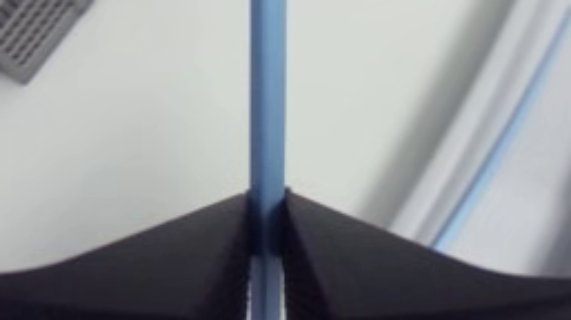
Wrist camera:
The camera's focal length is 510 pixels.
Could you estimate how far the surface at (29, 218) is from the camera?
A. 48.2 cm
B. 87.1 cm
C. 26.7 cm
D. 157.3 cm
Answer:
C
Could you estimate how far the surface at (441, 158) is from the camera?
A. 14.1 cm
B. 29.2 cm
C. 20.3 cm
Answer:
C
Could you estimate how far the surface at (283, 201) is from the camera?
A. 9.9 cm
B. 16.3 cm
C. 27.0 cm
D. 44.7 cm
Answer:
A
Could you estimate how far the surface at (67, 52) is from the camera?
A. 15.1 cm
B. 30.2 cm
C. 60.2 cm
D. 7.6 cm
Answer:
B
Could you estimate how far the surface at (63, 52) is from the camera?
A. 58.7 cm
B. 30.2 cm
Answer:
B
